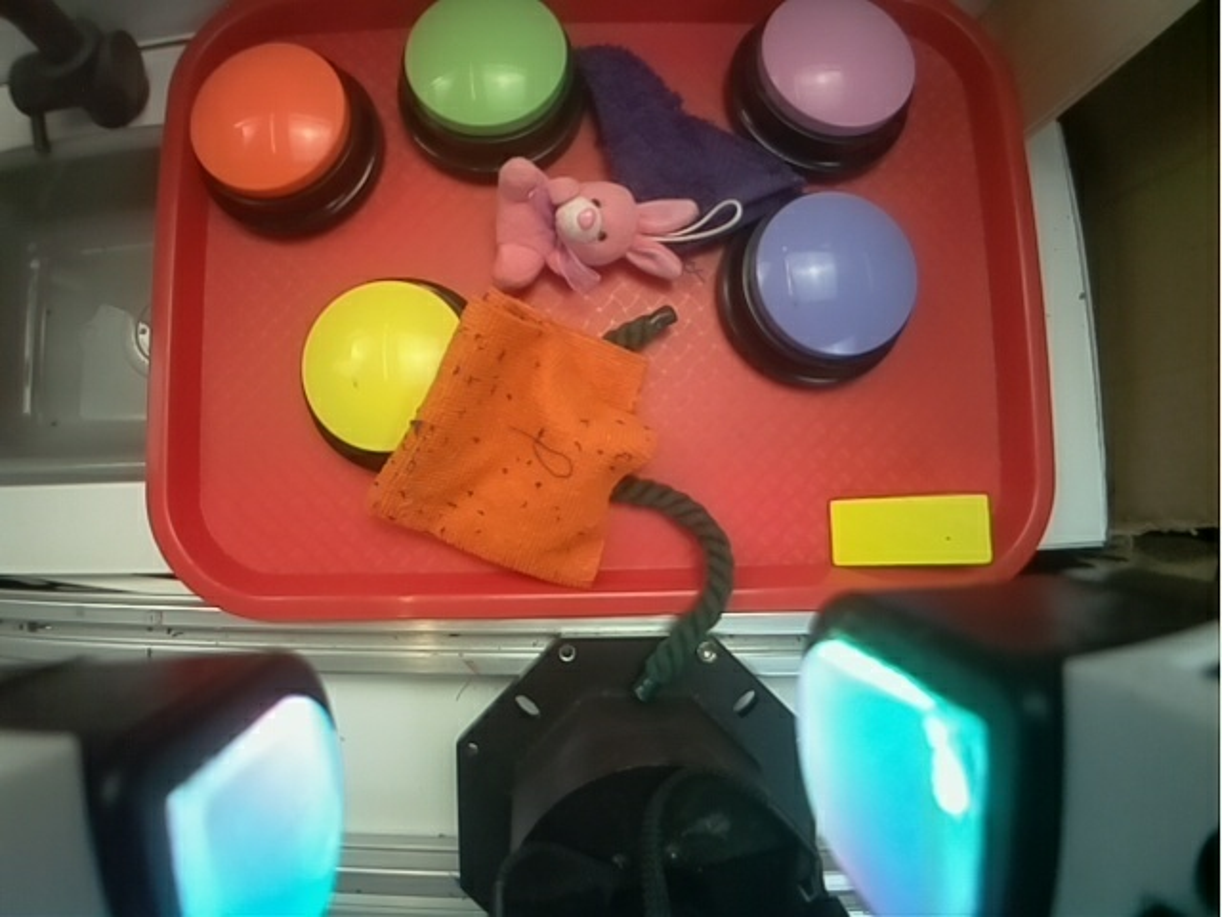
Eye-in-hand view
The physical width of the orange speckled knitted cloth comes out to eight centimetres.
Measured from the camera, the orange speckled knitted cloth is twenty-six centimetres away.
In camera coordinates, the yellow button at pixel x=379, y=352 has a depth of twenty-five centimetres.
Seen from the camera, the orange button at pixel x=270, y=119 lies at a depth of twenty-six centimetres.
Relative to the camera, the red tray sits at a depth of twenty-eight centimetres.
